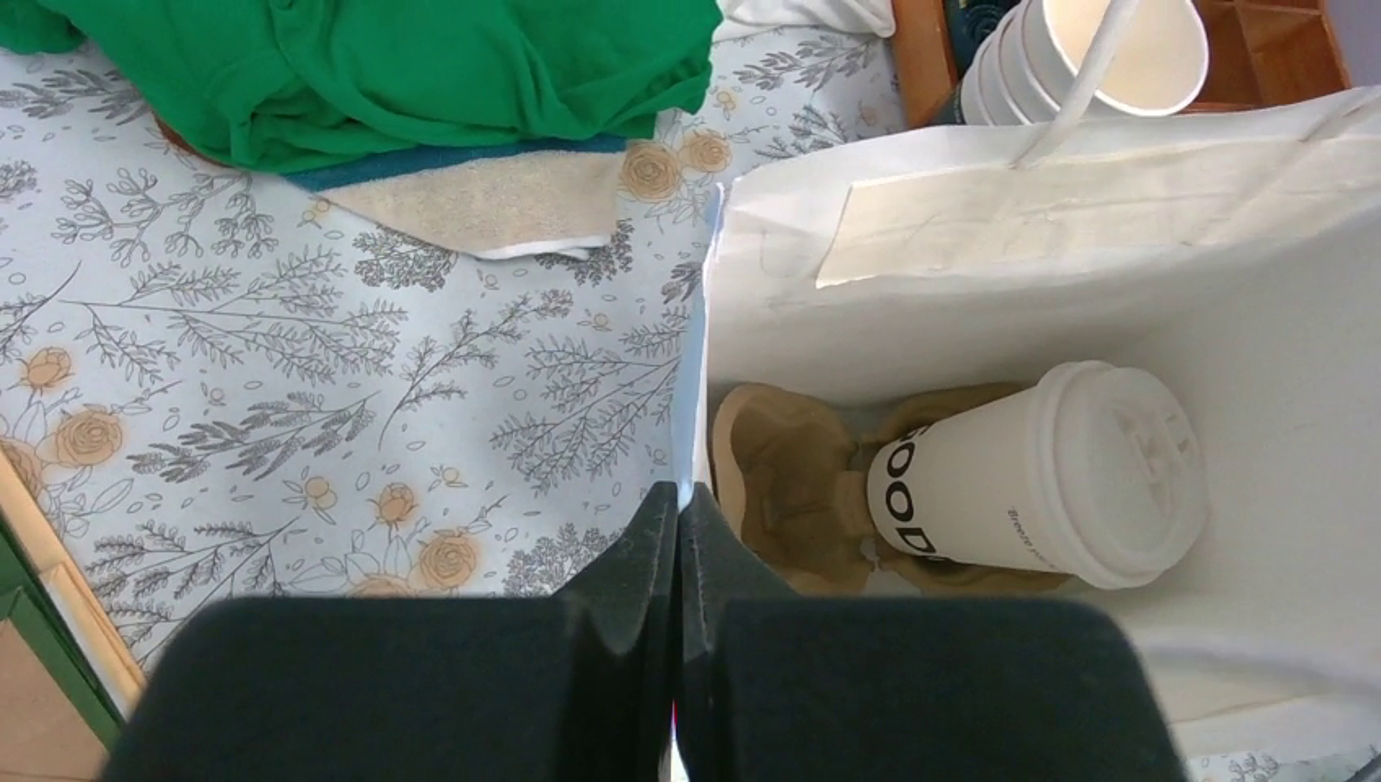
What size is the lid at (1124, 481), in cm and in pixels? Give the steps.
True span ~ 8.1 cm
Edges: (1122, 368), (1127, 584)
Span in the image = sqrt((1127 - 1122)**2 + (584 - 368)**2) = 216 px
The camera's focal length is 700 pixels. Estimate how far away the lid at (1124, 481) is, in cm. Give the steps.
Depth = focal length * true span / span in the image = 700 * 8.1 / 216 = 26.2 cm
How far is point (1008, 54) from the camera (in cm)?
32.8
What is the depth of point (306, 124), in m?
0.336
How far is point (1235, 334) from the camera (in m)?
0.253
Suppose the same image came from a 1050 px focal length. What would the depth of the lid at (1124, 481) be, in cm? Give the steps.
Depth = focal length * true span / span in the image = 1050 * 8.1 / 216 = 39.4 cm
